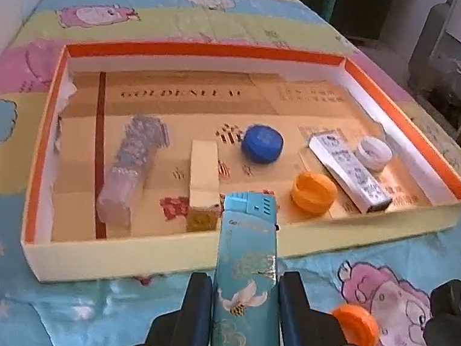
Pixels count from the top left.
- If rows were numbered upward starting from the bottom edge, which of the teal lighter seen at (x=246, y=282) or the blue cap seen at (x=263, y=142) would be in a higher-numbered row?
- the blue cap
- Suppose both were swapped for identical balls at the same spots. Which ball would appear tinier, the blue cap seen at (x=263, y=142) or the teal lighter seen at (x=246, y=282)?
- the blue cap
